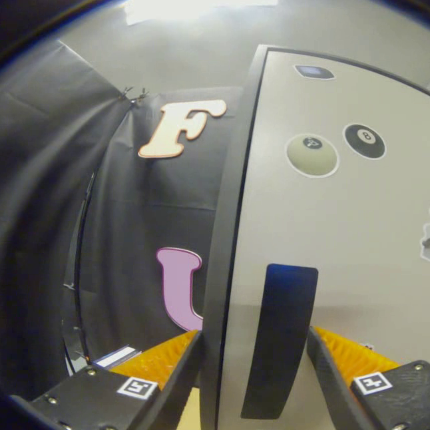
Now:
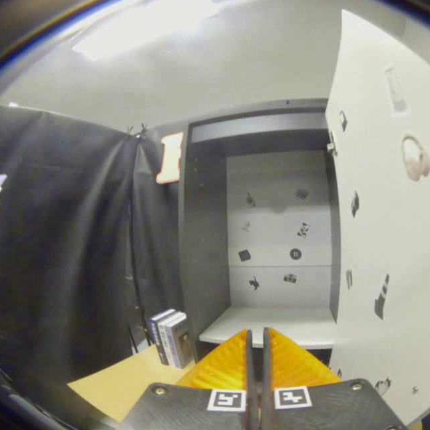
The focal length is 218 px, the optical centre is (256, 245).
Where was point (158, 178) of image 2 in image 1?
[143, 151]
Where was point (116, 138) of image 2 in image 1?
[107, 94]
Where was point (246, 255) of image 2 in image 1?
hidden
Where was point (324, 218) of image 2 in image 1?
hidden
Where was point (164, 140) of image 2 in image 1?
[165, 107]
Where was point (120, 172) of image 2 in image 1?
[95, 135]
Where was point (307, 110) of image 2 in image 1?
hidden
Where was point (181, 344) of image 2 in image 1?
hidden
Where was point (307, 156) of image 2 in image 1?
hidden
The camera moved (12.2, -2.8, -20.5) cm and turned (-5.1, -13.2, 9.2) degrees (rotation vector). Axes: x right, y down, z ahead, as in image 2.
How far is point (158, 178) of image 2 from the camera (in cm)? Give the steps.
In image 1: (143, 151)
Lens distortion: too large to triangulate
Depth ≈ 84.2 cm
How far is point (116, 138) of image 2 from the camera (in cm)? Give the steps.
In image 1: (107, 94)
Lens distortion: too large to triangulate
Depth ≈ 75.6 cm
